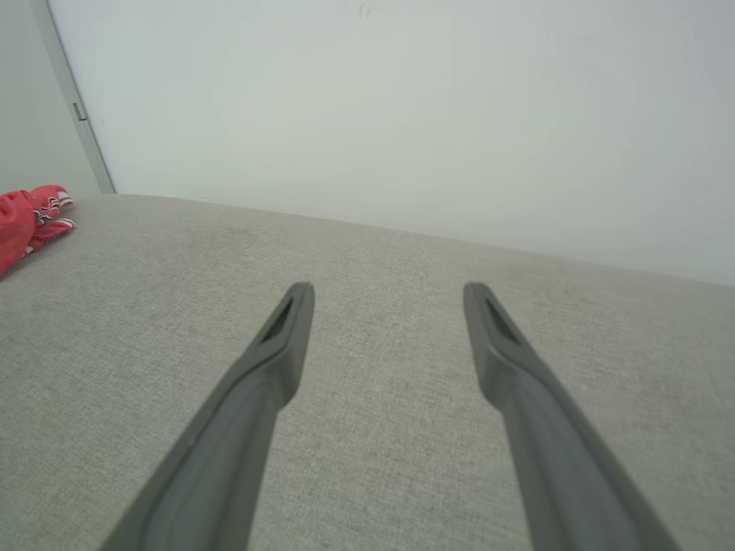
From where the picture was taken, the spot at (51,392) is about 24.9 centimeters away.
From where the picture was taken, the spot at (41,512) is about 19.0 centimeters away.
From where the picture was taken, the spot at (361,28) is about 52.3 centimeters away.
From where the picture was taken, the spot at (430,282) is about 35.4 centimeters away.
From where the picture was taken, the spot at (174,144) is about 75.6 centimeters away.
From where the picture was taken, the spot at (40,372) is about 26.4 centimeters away.
